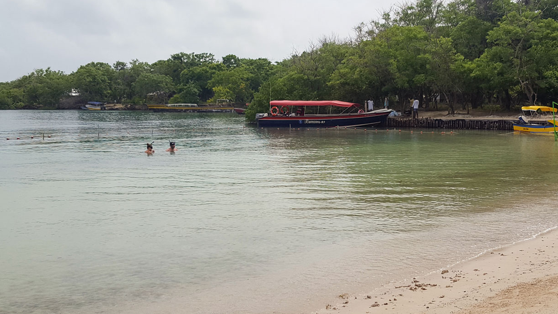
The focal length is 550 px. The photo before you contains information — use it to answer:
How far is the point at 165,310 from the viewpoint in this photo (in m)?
7.79

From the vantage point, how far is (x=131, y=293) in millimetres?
8646

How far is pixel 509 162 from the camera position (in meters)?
24.3

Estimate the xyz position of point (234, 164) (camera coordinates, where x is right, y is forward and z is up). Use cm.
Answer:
(-218, 2832, -34)

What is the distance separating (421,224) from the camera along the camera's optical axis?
12321mm

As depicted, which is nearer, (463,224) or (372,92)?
(463,224)

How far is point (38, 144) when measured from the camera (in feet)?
143

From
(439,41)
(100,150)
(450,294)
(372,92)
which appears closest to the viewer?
(450,294)

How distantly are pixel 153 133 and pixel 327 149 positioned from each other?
85.6 ft

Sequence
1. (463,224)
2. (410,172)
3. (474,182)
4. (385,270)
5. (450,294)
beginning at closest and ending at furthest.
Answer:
(450,294)
(385,270)
(463,224)
(474,182)
(410,172)

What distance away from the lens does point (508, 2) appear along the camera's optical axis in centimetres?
5440

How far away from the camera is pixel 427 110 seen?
65.2 metres

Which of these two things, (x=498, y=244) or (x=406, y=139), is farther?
(x=406, y=139)

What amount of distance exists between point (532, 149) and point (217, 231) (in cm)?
2350

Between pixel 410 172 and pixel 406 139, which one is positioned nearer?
pixel 410 172

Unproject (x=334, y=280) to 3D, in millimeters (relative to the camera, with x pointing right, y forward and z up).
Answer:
(864, 8542, -1899)

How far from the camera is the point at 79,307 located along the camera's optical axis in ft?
26.7

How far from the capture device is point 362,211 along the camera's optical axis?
14.4 metres

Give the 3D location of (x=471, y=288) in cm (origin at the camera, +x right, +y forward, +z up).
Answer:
(256, 723, -176)

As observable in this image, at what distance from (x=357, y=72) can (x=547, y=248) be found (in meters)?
54.0

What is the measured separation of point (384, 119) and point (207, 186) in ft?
127

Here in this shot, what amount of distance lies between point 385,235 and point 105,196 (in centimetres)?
1087

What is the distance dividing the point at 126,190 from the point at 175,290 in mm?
12212
